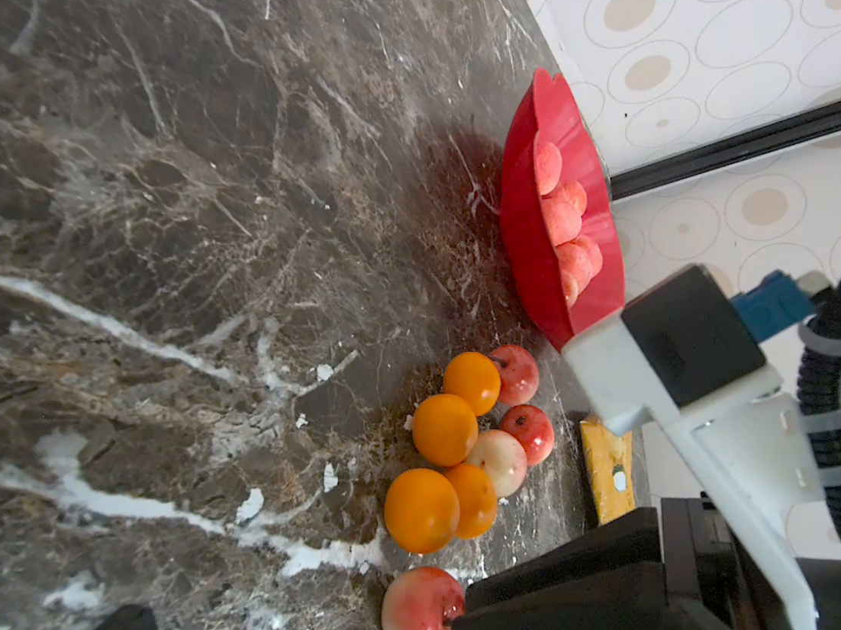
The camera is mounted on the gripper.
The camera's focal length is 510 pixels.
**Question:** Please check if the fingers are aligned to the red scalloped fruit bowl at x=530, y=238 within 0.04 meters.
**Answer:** no

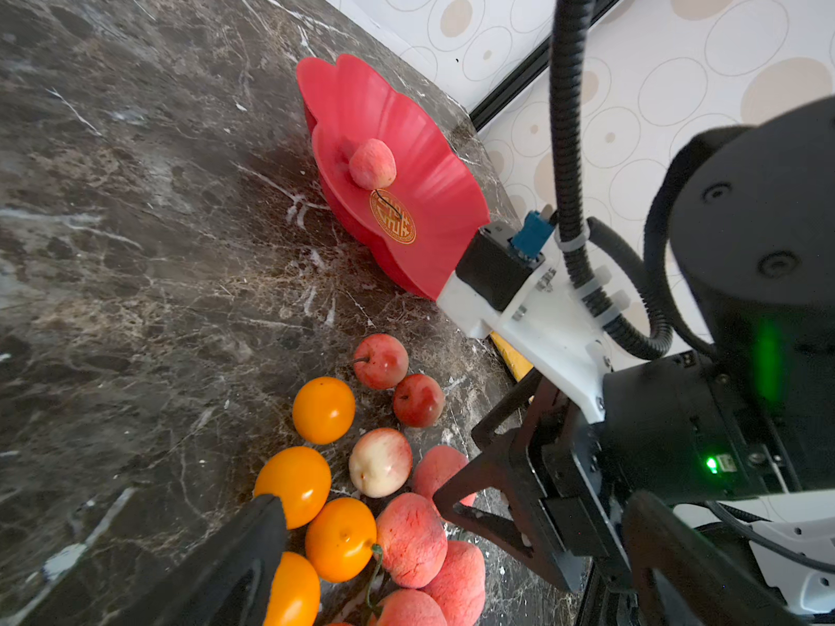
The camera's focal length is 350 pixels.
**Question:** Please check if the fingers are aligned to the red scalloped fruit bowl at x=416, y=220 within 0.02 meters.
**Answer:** no

